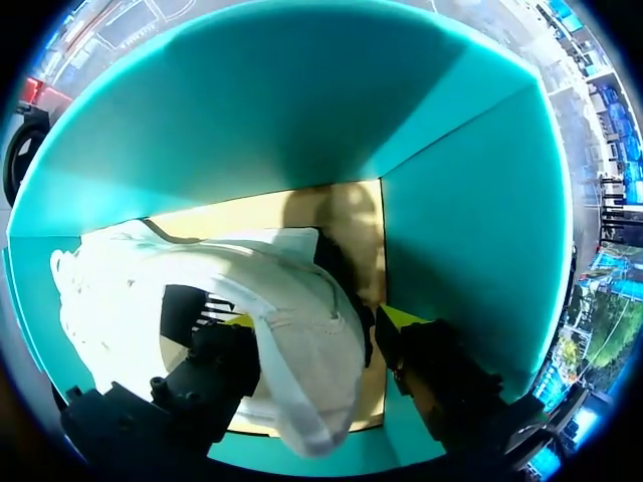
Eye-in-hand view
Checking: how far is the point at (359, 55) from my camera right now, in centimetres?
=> It's 2.9cm away.
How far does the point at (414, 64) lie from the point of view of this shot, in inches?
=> 1.2in.
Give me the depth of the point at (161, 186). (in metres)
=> It's about 0.080m away.
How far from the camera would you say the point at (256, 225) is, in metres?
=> 0.150m or so.
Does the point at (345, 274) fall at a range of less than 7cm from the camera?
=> no
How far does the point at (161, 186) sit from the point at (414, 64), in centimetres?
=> Close to 11.1cm.
